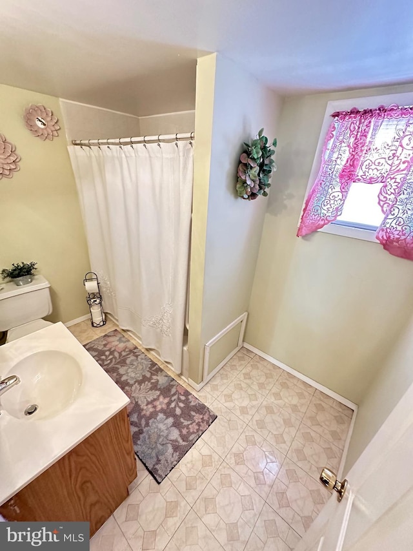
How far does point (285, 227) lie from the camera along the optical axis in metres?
1.66

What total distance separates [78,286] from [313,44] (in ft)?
8.19

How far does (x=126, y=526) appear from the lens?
1.09 meters

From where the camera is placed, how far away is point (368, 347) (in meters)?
1.50

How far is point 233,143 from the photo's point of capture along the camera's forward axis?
1.16m

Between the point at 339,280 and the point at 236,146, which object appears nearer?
the point at 236,146

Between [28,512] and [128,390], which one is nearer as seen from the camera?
[28,512]

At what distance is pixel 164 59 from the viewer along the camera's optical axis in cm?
98

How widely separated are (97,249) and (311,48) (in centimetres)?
202

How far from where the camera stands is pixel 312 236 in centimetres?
154

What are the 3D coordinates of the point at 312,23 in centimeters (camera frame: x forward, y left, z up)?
(67, -33, 79)

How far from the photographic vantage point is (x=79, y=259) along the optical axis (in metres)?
2.21

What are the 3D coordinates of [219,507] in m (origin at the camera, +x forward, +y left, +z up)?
(1.16, -0.07, -1.25)

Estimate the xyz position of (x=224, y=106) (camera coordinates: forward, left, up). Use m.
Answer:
(1.04, -0.09, 0.81)

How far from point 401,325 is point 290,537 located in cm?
131

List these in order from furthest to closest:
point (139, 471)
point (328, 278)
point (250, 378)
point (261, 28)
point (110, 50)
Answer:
point (250, 378) > point (328, 278) > point (139, 471) > point (110, 50) > point (261, 28)

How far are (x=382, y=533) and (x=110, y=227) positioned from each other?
202 centimetres

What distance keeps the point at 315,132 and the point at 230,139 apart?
2.06 ft

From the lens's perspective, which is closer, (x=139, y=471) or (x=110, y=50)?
(x=110, y=50)

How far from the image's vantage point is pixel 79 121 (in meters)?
1.78

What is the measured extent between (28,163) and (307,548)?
8.77 ft

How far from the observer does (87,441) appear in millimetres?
835

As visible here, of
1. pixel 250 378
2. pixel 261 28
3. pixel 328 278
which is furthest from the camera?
pixel 250 378
